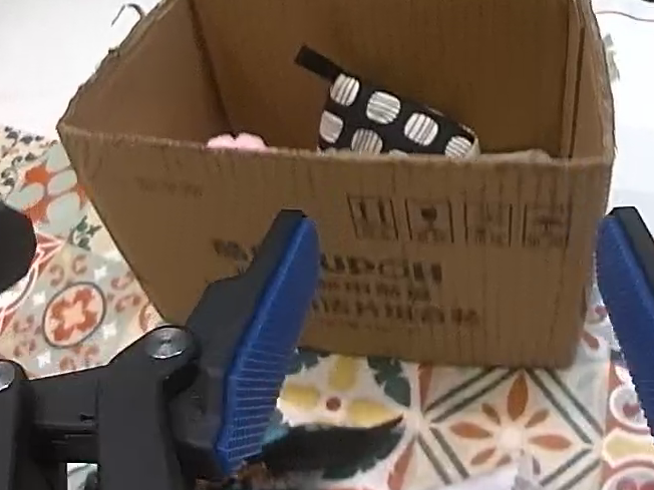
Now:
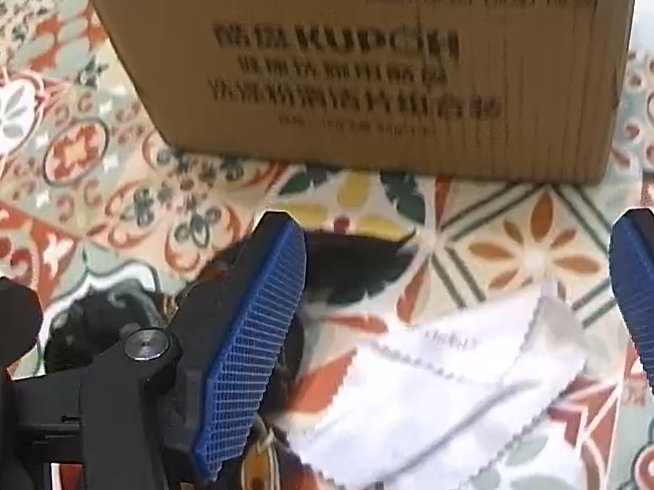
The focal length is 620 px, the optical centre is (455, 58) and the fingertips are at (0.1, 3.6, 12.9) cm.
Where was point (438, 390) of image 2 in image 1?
out of view
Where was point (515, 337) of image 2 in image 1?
out of view
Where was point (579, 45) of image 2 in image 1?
[551, 273]
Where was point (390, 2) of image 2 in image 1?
[379, 240]
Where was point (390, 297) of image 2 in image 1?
[381, 472]
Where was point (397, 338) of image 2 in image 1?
out of view
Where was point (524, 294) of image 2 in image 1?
[502, 472]
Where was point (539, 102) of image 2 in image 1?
[514, 313]
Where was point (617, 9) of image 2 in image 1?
[586, 245]
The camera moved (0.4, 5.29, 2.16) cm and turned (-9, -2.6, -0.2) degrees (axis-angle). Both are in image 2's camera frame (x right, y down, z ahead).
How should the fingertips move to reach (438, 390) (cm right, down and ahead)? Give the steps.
Match in image 1: out of view, so can't triangulate
Depth ≈ 21.7 cm
Right of the camera ≈ -0.7 cm
Down from the camera ≈ 12.9 cm
From the fingertips = (right, down, depth) - fingertips = (-0.7, 12.9, 21.7) - (0.1, 3.6, 12.9) = (-0.8, 9.3, 8.8) cm
Would closing now pinch that exact spot? no
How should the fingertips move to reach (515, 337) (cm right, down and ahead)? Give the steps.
Match in image 1: out of view, so can't triangulate
Depth ≈ 22.5 cm
Right of the camera ≈ 2.3 cm
Down from the camera ≈ 10.9 cm
From the fingertips = (right, down, depth) - fingertips = (2.3, 10.9, 22.5) - (0.1, 3.6, 12.9) = (2.2, 7.3, 9.6) cm
Would closing now pinch that exact spot? no
